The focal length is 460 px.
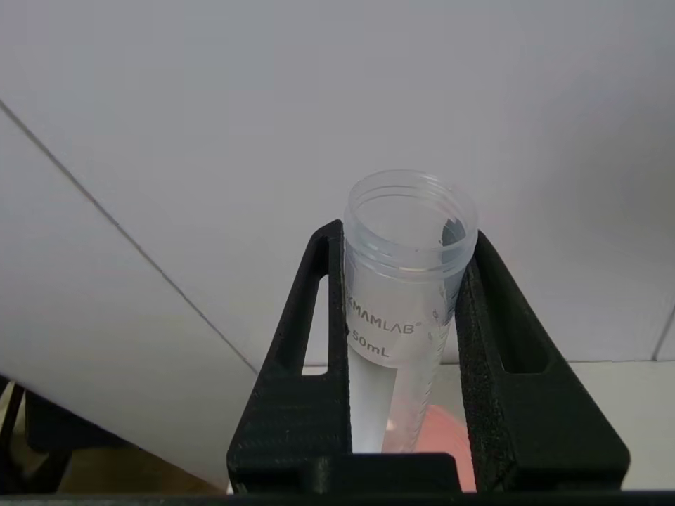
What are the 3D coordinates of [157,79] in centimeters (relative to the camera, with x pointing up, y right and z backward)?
(9.2, -9.5, -24.4)

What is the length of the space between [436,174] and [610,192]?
10.2 centimetres

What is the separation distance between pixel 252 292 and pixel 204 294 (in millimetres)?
46

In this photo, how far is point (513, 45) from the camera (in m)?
0.20

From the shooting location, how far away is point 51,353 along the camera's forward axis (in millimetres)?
559

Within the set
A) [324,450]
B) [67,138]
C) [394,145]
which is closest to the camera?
[324,450]

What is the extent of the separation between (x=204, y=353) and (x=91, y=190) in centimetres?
24.1

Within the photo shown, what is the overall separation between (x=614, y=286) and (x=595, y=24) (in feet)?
0.66

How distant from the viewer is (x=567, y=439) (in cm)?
6.5

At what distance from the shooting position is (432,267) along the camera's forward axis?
101 mm

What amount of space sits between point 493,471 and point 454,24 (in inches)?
7.45

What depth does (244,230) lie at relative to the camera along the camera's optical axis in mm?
328

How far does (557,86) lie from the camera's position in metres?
0.21

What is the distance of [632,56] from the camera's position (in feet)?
0.65

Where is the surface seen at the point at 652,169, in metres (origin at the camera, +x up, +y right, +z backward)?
(0.046, 0.174, -0.240)

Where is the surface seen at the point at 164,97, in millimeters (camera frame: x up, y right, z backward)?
(85, -95, -252)

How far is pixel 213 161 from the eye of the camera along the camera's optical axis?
28.3cm

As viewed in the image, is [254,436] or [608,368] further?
[608,368]

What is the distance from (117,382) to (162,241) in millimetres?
353

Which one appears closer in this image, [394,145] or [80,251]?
[394,145]

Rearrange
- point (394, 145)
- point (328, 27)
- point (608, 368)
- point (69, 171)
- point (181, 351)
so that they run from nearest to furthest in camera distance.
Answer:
point (328, 27) → point (394, 145) → point (69, 171) → point (608, 368) → point (181, 351)

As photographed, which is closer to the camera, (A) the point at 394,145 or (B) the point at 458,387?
(A) the point at 394,145

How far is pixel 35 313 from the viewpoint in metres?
0.47
